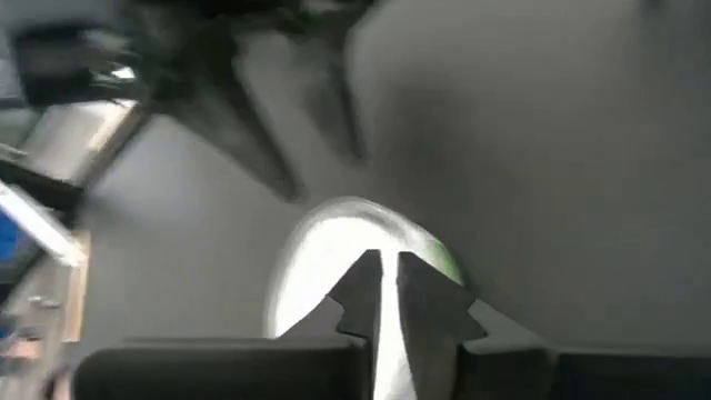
[request] What's the camera depth reading for the point at 446,73?
[reply] 21.3 centimeters
[request] I'd like the distance from the camera to the point at 380,271.
[reply] 8.9 centimeters
[request] Depth reading at the point at 620,128?
[reply] 14.5 centimeters
[request] How far is the point at 368,45 from me, looking through this camera?
[reply] 27.0 centimeters
[request] For this image, determine the depth of the point at 562,331.
[reply] 13.0 centimeters
[request] Compare the point at 271,292 with the point at 182,186: which one is closer to the camera?
[reply] the point at 271,292
